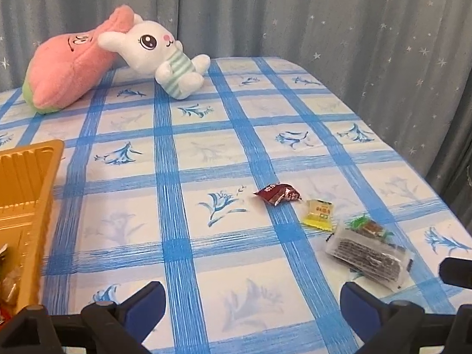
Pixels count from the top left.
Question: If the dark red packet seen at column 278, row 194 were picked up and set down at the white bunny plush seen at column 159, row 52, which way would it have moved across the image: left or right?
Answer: left

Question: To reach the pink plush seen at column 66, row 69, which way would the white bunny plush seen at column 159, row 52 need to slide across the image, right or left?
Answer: left

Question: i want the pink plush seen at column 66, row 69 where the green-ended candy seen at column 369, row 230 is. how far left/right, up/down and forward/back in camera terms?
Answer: right: 426 millimetres / down: 249 millimetres / back: 108 millimetres

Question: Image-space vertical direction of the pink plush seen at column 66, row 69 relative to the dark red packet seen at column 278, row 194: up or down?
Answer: up

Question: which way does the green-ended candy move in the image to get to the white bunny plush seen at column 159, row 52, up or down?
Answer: up

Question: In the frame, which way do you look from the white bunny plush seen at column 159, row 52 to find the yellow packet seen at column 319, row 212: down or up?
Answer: down

